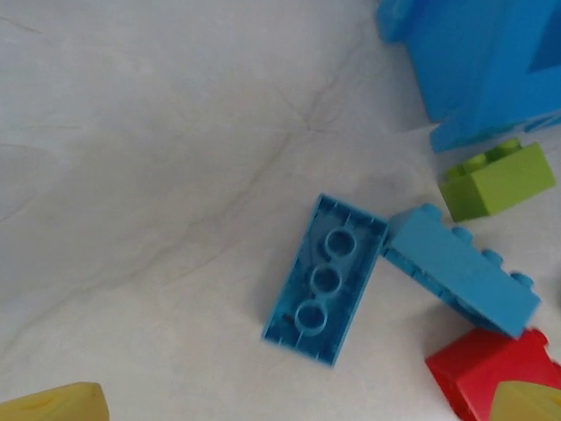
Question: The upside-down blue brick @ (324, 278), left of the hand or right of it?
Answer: right

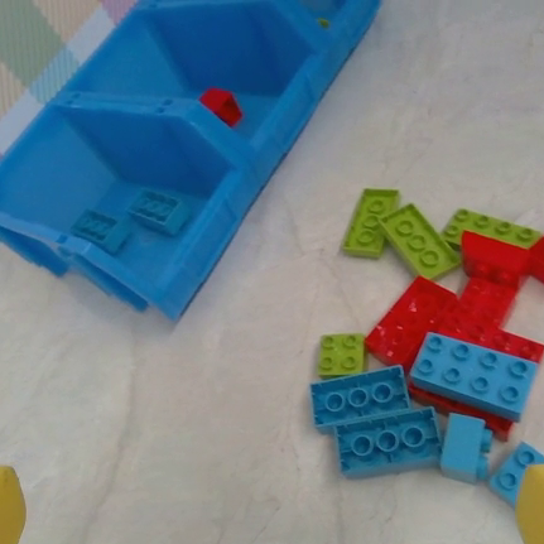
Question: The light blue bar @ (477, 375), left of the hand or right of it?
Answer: right

